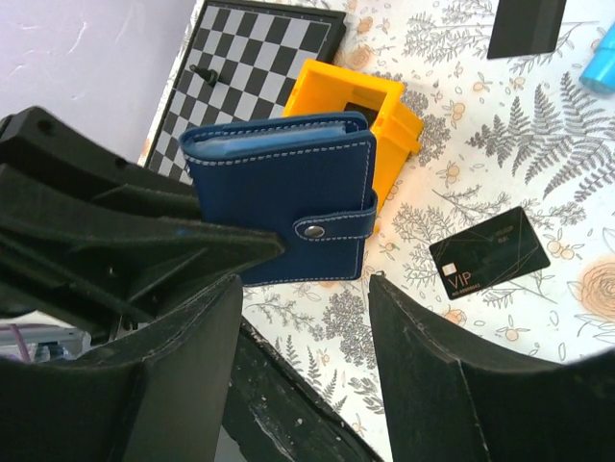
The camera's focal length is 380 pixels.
Which way should the VIP credit card @ (498, 250) be pushed to move it toward the nearest side edge of the photo, left or right? right
Measuring how far the blue cylinder @ (599, 74) is from the VIP credit card @ (498, 250), with the tape's end hooked on the blue cylinder @ (599, 74), which way does the tape run across the photo: right or left? left
